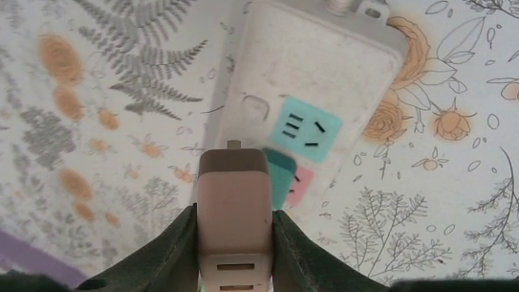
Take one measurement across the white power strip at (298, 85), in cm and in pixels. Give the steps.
True span ≈ 7.7 cm
Opposite edges: (240, 51), (365, 126)
Span in pixels = √((365 − 240)² + (126 − 51)²) = 146 px
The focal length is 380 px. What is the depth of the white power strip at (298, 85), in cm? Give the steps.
Distance from the camera = focal length × true span / span in pixels = 380 × 7.7 / 146 = 20.0 cm
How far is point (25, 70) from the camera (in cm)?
31.0
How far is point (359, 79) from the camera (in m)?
0.184
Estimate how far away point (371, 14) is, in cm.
19.1
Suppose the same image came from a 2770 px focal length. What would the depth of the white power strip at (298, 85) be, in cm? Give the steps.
Distance from the camera = focal length × true span / span in pixels = 2770 × 7.7 / 146 = 146.1 cm
